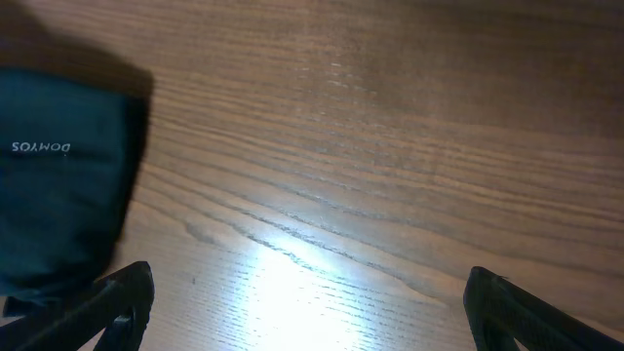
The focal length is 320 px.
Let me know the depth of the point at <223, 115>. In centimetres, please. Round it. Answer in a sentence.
Looking through the camera, the point at <223, 115> is about 25 centimeters away.

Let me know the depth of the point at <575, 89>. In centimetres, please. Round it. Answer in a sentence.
Looking through the camera, the point at <575, 89> is about 19 centimeters away.

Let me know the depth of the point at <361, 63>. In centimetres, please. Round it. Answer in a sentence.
Looking through the camera, the point at <361, 63> is about 22 centimeters away.

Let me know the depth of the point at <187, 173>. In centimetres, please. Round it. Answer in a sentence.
Looking through the camera, the point at <187, 173> is about 26 centimeters away.

